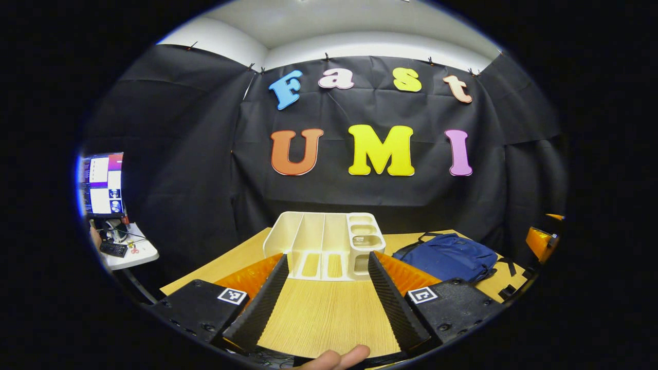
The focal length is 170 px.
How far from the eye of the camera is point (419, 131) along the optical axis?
2.424 feet

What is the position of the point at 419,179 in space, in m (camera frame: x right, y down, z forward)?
(0.469, -0.048, 0.745)

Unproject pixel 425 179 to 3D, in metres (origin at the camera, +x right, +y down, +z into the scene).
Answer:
(0.499, -0.045, 0.734)

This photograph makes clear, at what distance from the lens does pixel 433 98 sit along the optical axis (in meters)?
0.697

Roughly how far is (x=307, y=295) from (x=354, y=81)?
1187 mm

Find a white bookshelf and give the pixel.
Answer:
(324,247)

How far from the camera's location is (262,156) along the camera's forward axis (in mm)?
865

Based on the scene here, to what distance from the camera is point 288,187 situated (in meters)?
0.853

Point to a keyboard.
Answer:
[113,250]

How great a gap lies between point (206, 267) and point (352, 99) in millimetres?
1128

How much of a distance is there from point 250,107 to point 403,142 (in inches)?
38.59

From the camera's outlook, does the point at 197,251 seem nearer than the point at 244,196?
Yes

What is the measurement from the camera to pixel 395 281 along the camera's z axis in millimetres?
88

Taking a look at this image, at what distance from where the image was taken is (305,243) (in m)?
0.607

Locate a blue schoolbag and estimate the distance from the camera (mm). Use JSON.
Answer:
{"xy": [447, 254], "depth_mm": 427}

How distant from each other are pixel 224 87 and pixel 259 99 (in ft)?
0.928

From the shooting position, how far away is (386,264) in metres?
0.115

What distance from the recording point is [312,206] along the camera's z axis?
2.754 feet

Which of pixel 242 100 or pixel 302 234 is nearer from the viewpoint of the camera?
pixel 302 234

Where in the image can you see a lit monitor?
(100, 185)

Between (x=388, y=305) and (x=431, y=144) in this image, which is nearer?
(x=388, y=305)

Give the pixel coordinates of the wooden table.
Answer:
(318, 318)
